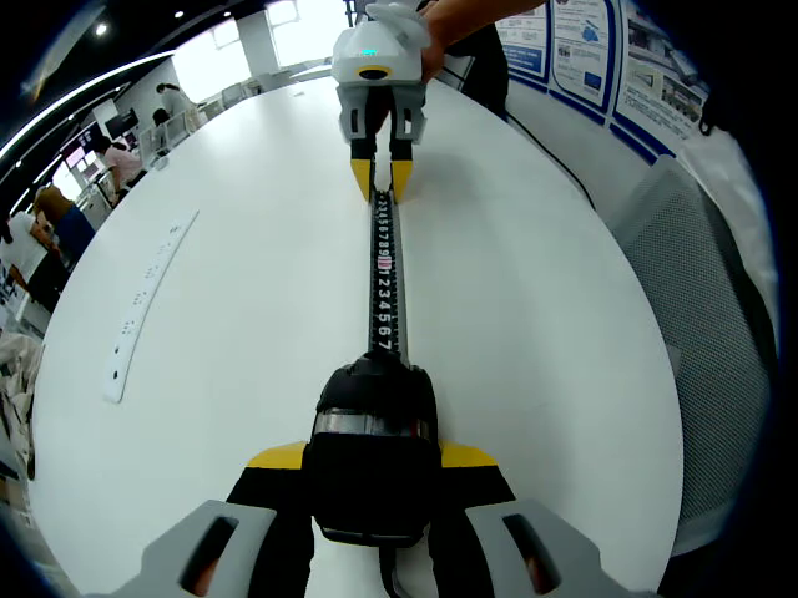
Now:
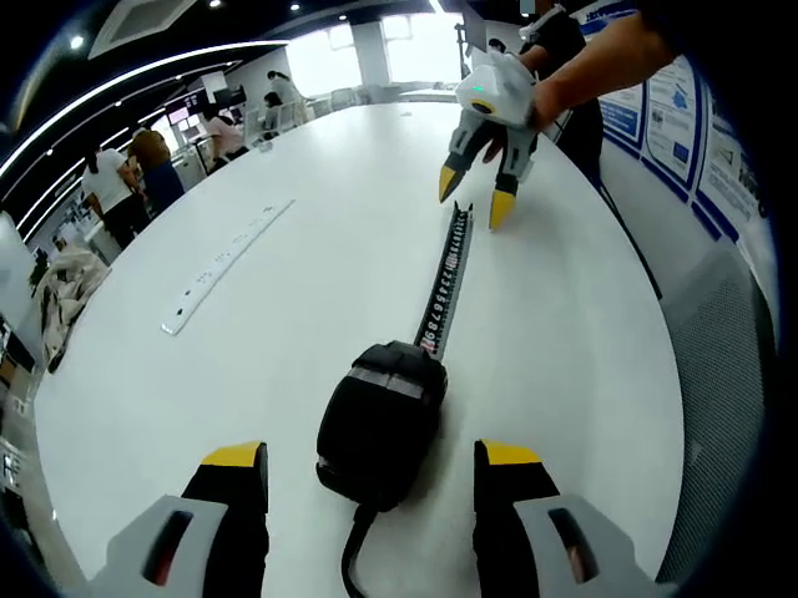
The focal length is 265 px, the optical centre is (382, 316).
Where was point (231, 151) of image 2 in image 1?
[130, 178]
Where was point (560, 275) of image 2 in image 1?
[500, 227]
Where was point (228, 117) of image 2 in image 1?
[123, 144]
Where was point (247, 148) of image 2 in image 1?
[145, 171]
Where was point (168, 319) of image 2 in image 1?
[108, 386]
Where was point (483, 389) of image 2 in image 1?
[457, 370]
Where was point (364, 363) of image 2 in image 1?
[333, 406]
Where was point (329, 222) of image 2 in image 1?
[239, 227]
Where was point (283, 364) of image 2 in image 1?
[236, 405]
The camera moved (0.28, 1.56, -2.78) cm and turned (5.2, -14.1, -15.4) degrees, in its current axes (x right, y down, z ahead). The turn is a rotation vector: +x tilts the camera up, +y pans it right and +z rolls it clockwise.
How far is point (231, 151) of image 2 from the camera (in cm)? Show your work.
In image 1: (130, 178)
Lens distortion: too large to triangulate
Depth by eye ~ 213.2 cm
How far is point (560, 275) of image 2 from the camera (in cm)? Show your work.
In image 1: (500, 227)
Lens distortion: too large to triangulate
Depth by eye ~ 23.9 cm
